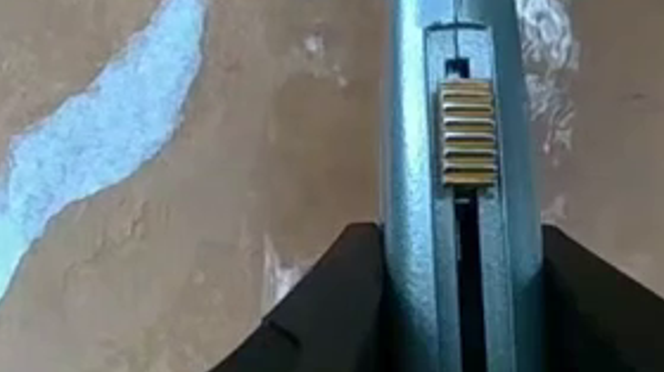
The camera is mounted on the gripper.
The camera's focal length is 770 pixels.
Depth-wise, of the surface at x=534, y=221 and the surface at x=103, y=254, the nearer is the surface at x=534, y=221.
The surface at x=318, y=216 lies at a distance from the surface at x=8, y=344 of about 62 mm.
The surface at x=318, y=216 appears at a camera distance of 141 mm.
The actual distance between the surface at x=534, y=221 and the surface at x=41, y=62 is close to 94 mm.
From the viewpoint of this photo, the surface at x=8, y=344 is 147 mm away.
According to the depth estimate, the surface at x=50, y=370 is 148 mm from the camera.
